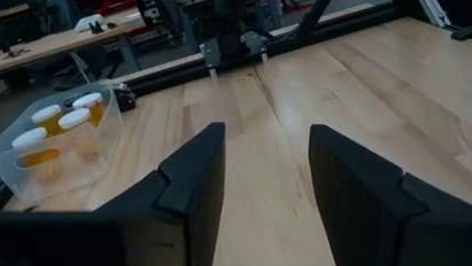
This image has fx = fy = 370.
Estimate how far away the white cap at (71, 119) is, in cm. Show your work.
Physical span ~ 4.2 cm
Opposite edges: (60, 125), (88, 111)
Span in pixels = sqrt((88 - 60)**2 + (125 - 111)**2) = 31 px
Distance = focal length * physical span / span in pixels = 370 * 4.2 / 31 = 50.1 cm
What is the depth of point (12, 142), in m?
0.519
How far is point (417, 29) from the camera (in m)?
0.706
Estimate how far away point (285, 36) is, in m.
0.795
